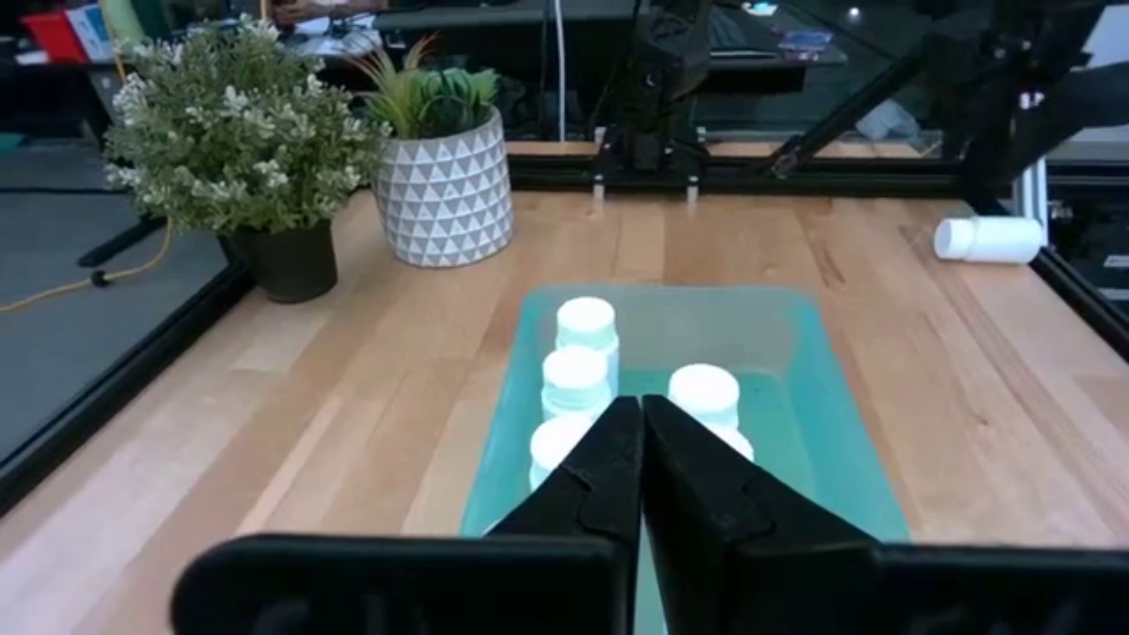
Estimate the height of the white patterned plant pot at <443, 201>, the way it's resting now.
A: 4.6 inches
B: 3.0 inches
A
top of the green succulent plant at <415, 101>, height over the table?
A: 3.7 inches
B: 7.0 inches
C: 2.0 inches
B
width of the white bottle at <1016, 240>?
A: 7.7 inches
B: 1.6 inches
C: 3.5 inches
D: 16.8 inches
B
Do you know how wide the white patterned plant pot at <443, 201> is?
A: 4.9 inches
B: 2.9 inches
A
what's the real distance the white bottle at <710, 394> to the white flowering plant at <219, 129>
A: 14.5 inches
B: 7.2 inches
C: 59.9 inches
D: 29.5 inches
A
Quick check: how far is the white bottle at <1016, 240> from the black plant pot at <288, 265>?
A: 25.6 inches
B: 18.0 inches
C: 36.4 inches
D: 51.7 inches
A
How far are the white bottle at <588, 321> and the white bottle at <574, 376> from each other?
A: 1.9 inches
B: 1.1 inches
A
